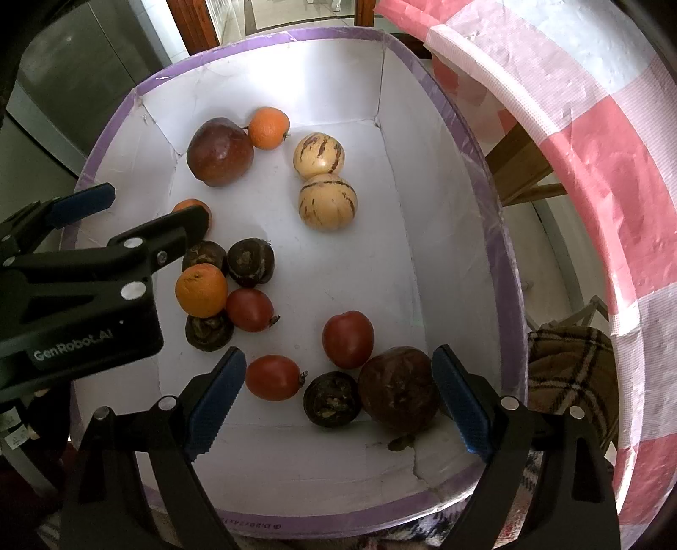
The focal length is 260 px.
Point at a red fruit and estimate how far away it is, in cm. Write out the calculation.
Location: (349, 333)
Endpoints: (341, 315), (357, 367)
Span in pixels = sqrt((357 - 341)^2 + (367 - 315)^2) = 54 px
True span: about 3.8 cm
Depth = focal length * true span / span in pixels = 260 * 3.8 / 54 = 18.3 cm
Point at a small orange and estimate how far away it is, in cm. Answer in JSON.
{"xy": [201, 289], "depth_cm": 15.9}
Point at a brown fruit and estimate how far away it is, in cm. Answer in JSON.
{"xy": [219, 153], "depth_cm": 18.0}
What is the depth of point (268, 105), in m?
0.21
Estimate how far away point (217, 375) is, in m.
0.08
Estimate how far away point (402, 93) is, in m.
0.16
